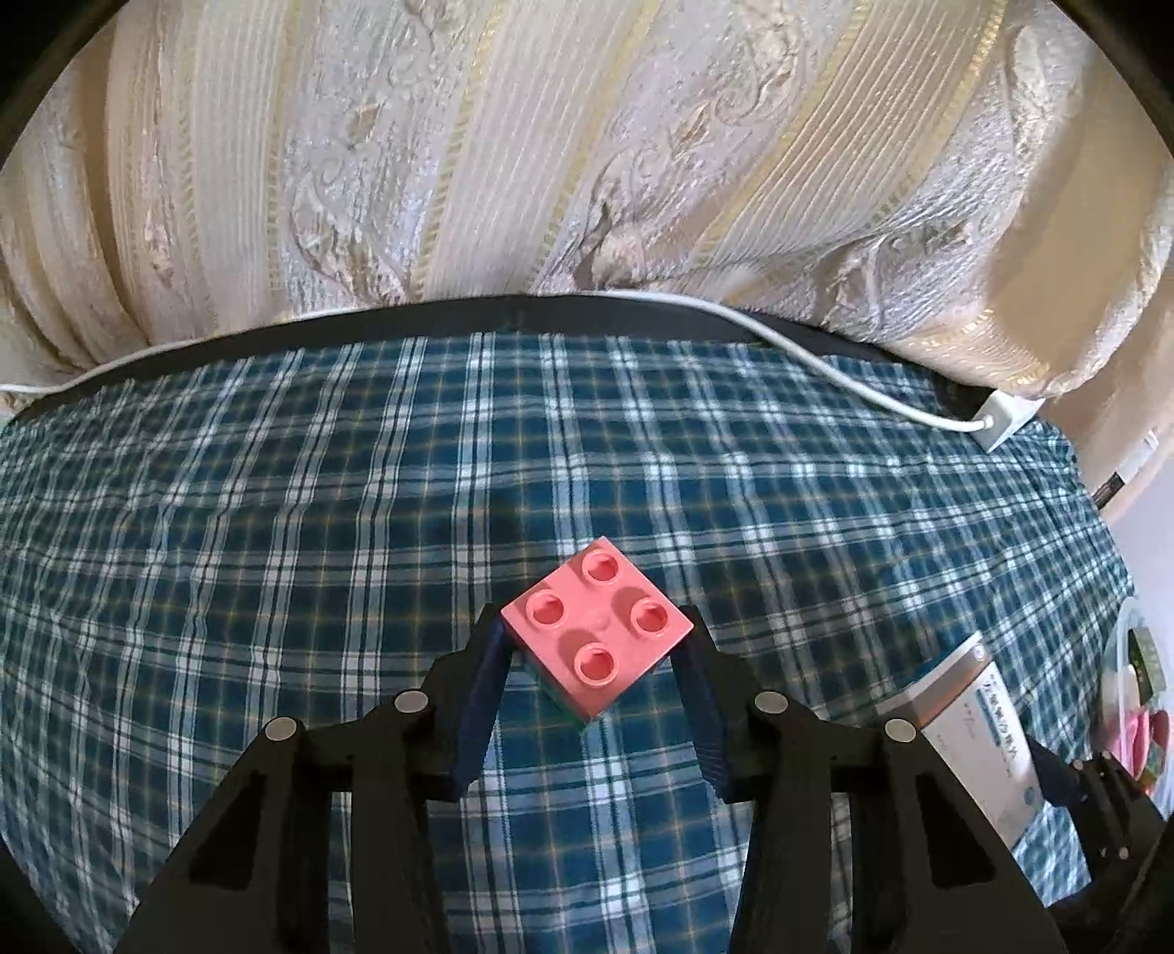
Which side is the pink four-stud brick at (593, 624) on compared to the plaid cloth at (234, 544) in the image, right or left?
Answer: right
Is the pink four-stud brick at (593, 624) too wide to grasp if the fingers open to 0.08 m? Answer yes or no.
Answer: no
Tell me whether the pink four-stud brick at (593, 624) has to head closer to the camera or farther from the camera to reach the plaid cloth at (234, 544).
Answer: farther
